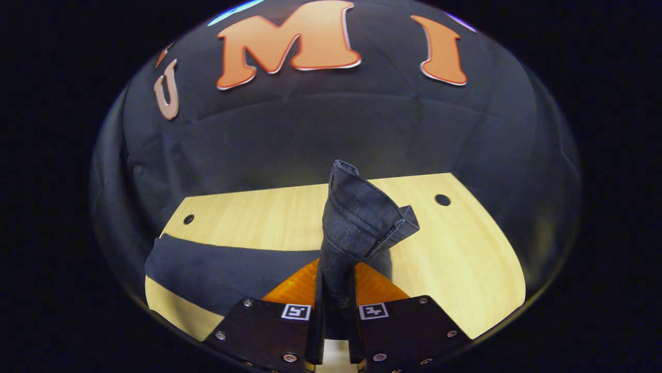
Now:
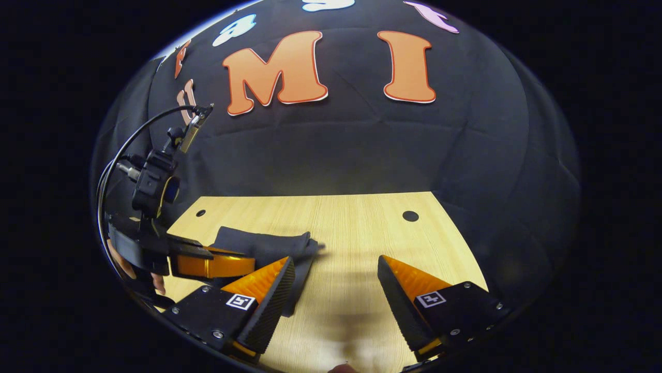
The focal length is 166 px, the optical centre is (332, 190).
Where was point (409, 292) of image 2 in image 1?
on the gripper
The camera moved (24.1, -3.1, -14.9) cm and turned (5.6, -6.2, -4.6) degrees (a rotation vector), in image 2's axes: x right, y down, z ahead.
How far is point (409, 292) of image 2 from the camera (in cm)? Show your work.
Match in image 1: it moves with the camera, so can't triangulate
Estimated depth ≈ 7.9 cm
